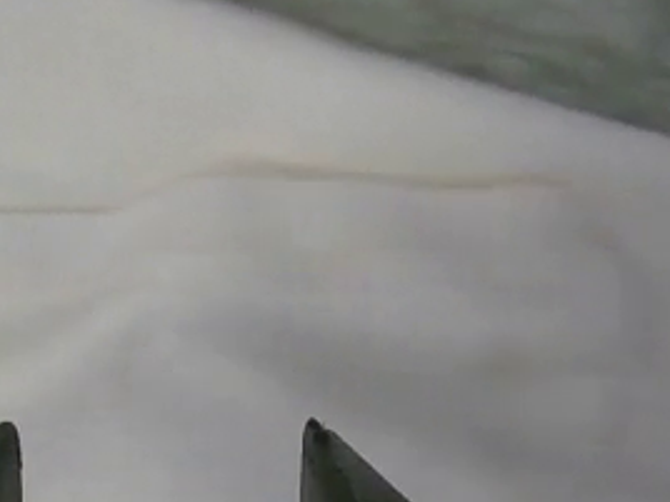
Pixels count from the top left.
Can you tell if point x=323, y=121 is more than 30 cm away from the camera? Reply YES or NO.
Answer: NO.
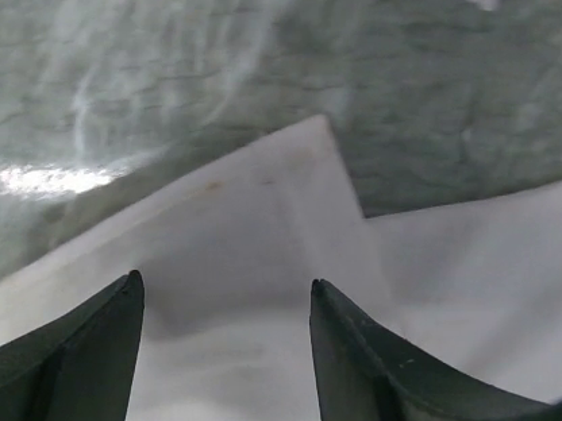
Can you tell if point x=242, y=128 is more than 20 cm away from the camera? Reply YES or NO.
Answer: NO.
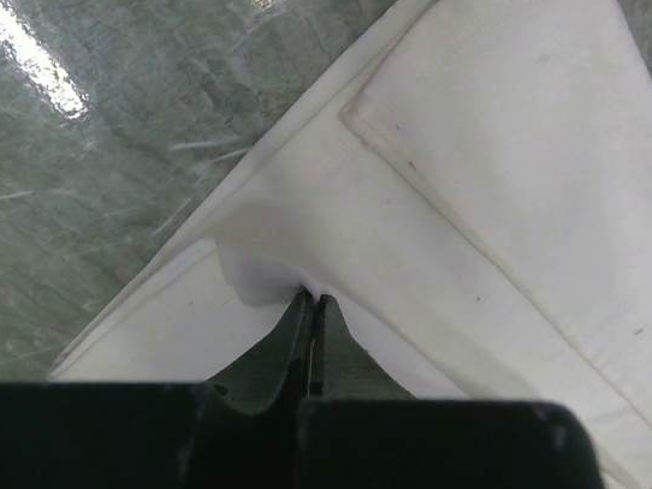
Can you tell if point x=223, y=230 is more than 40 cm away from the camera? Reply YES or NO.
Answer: NO.
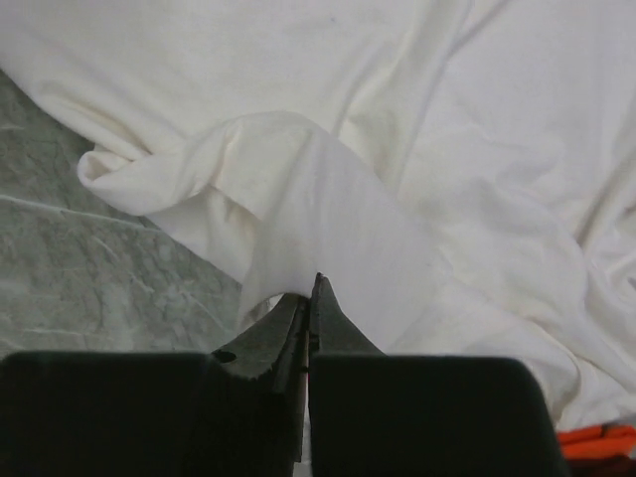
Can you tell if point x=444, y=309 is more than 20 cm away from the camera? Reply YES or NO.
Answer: YES.
